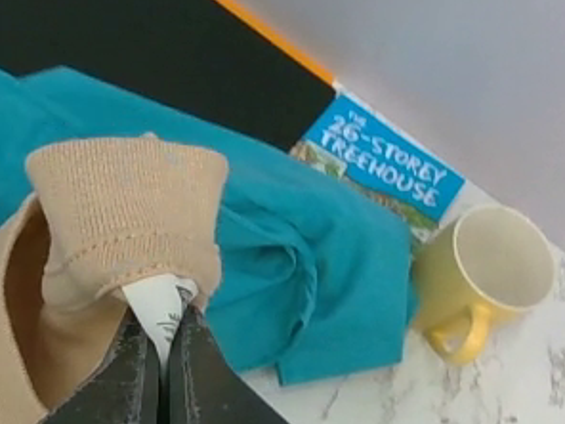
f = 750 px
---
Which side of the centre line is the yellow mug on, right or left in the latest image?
Right

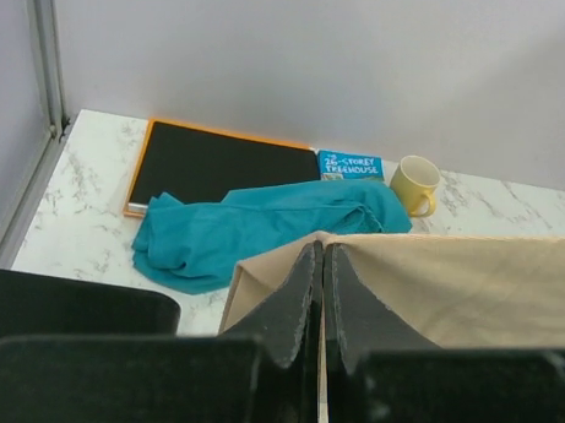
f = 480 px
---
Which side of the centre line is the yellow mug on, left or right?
Right

